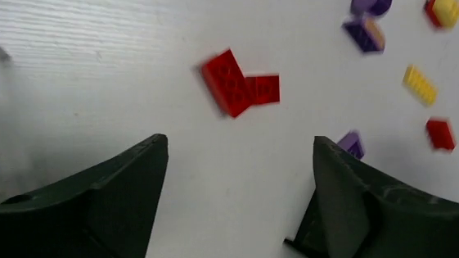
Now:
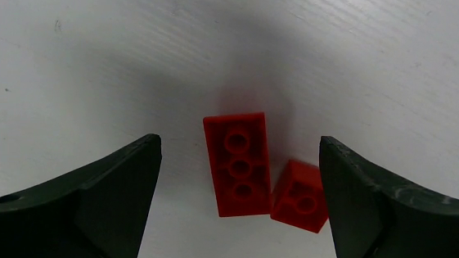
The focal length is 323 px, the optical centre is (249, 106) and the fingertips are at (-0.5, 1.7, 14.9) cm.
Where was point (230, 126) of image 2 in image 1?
[218, 60]
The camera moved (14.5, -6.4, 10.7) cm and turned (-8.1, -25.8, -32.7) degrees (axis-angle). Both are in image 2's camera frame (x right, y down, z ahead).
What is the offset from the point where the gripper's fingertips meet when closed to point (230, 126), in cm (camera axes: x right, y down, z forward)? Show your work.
In image 1: (218, 60)
Lens distortion: small
With the camera's turn undone = (218, 60) rotated by (8.1, 25.8, 32.7) degrees = (411, 42)
Parallax in x = 411 − 230 = 181 px
Pixels from centre = 411 − 249 = 162 px
Depth = (focal length × move right − pixels from centre × move ahead) / parallax = (323 × 14.5 − 162 × 10.7) / 181 = (4683.5 − 1733.4) / 181 = 2950.1 / 181 = 16.3 cm
Right of the camera = (x − centre x) × depth / focal length = (230 − 249) × 16.3 / 323 = -1.0 cm
Down from the camera = (y − centre y) × depth / focal length = (126 − 106) × 16.3 / 323 = 1.0 cm
From the fingertips = (right, down, depth) − fingertips = (-1.0, 1.0, 16.3) − (-0.5, 1.7, 14.9) = (-0.5, -0.7, 1.4) cm
If I closed now, would that point be between the fingertips? maybe
